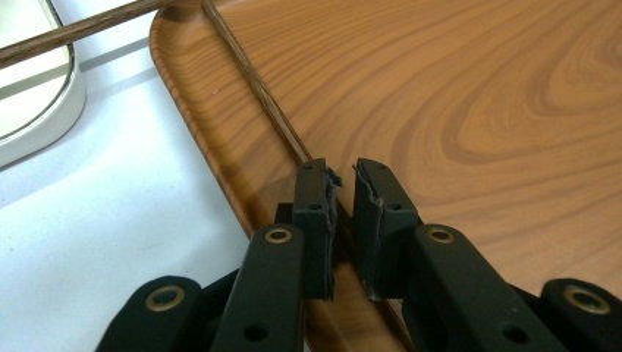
Depth of the spot at <250, 116> from the viewer?
Answer:
Approximately 122 mm
Camera-to-thin dark-brown chopstick at <257, 88> range?
Answer:
Approximately 126 mm
What depth does the camera see the spot at <132, 47> at?
Answer:
Approximately 139 mm
Less than 200 mm between the lens and the spot at <311, 172>?
Answer:
Yes
Estimate the camera's range to the spot at <389, 327>.
Answer:
Approximately 96 mm
The spot at <316, 179> vs the spot at <547, 273>: is the first one nearer the camera?
Answer:
Yes
What's the distance to the spot at <71, 194> from the camera position?
Answer:
Approximately 113 mm
From the spot at <250, 116>, how far is the thin dark-brown chopstick at <257, 88>?
Answer:
Approximately 13 mm
